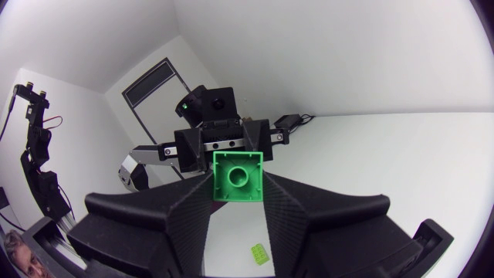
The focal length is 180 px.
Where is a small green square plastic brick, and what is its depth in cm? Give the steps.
Pixel: (237, 169)
Edges: (238, 151), (238, 201)
Apparent size = 201 - 151 = 50 px
True size ≈ 3.2 cm
Depth = focal length * true size / apparent size = 180 * 3.2 / 50 = 11.5 cm
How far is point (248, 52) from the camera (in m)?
1.236
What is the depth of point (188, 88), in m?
2.877
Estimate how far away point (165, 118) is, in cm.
280.9
